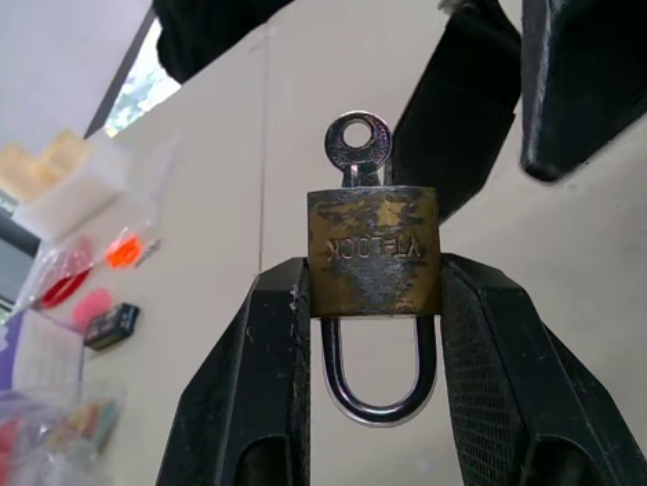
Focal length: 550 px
- Guess how far the spot at pixel [28, 472] is from the lens. [centimetres] A rough figure will do. Digits only.
= 29
- The spot at pixel [323, 211] further away than the spot at pixel [271, 61]?
= nope
- The spot at pixel [342, 160] or the spot at pixel [476, 20], which one's closer?
= spot at pixel [342, 160]
- The spot at pixel [331, 293] — depth in centimetres? A rough figure will do. Digits only.
= 10
- Camera distance of the spot at pixel [553, 124] in centimetres? A rough figure will do. Digits only.
= 7
- Not the pixel distance, the real one: how far is the spot at pixel [323, 211] from the spot at pixel [476, 20] in centimetres? A rough figure will do. Digits only.
= 7
